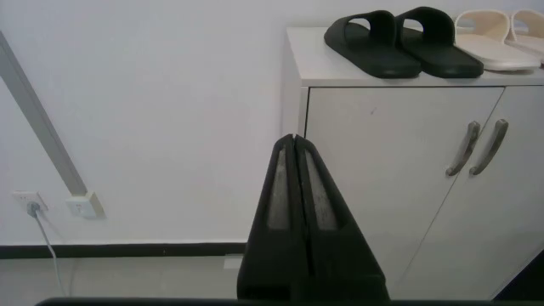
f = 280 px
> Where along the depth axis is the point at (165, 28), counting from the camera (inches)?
approximately 21 inches
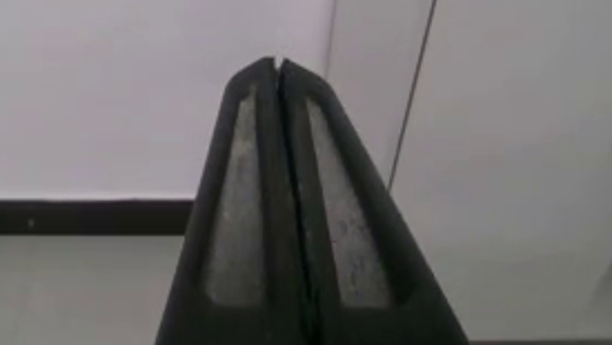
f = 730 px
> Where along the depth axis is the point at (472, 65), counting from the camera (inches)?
approximately 21 inches
